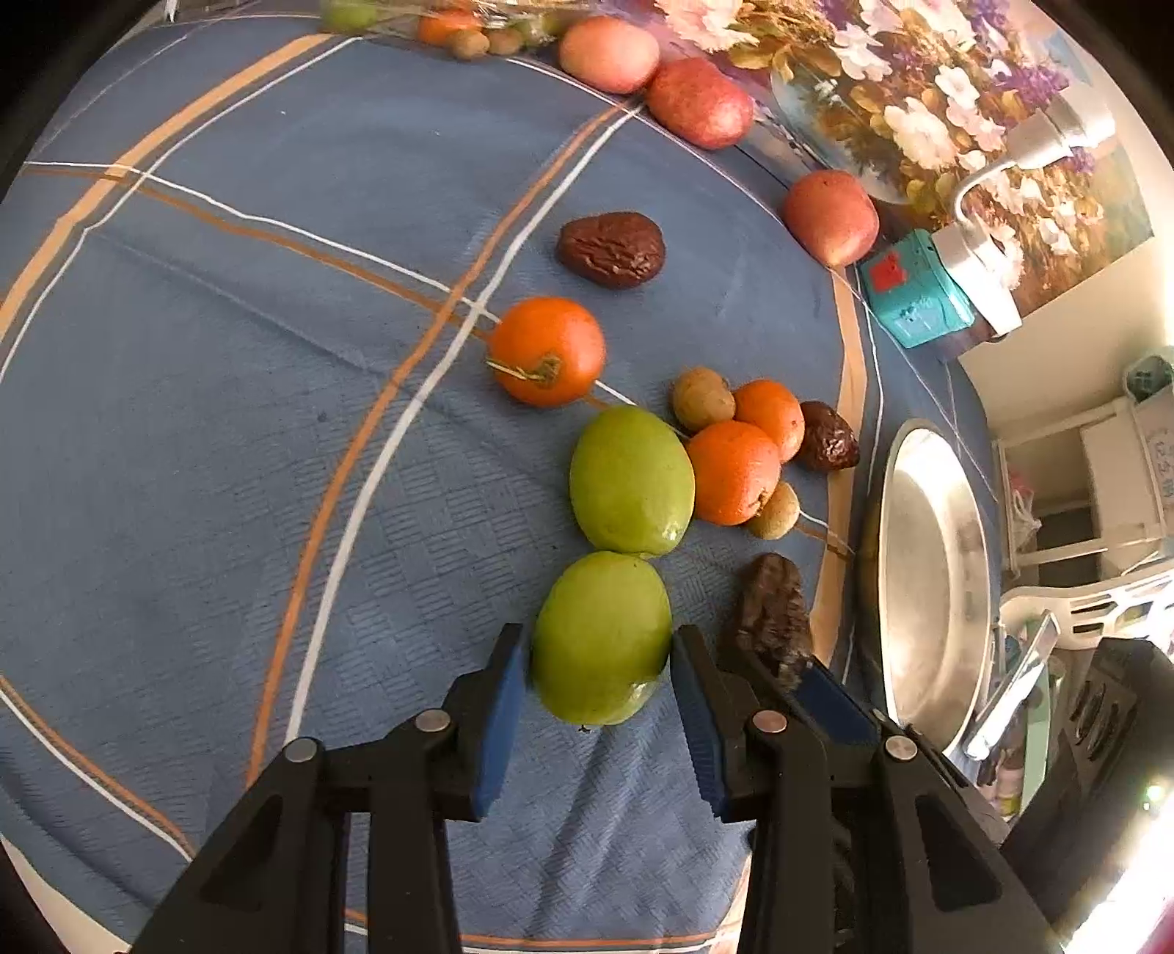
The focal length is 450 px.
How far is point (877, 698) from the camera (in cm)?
18.7
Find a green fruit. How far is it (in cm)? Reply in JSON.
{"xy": [605, 621], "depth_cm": 11.3}
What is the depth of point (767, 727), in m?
0.073
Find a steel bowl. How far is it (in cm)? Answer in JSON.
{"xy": [923, 551], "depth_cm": 27.1}
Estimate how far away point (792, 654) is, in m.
0.143
